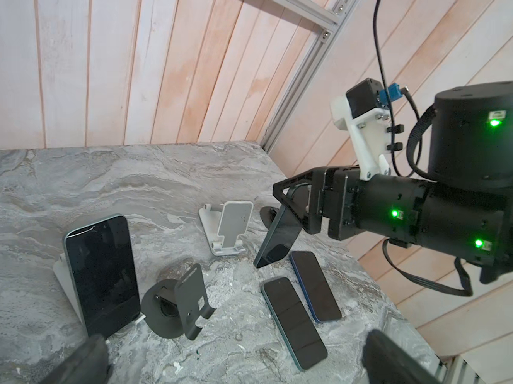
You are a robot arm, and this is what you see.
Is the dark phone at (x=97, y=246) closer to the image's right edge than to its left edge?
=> No
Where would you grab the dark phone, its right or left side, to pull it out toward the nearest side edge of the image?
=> Left
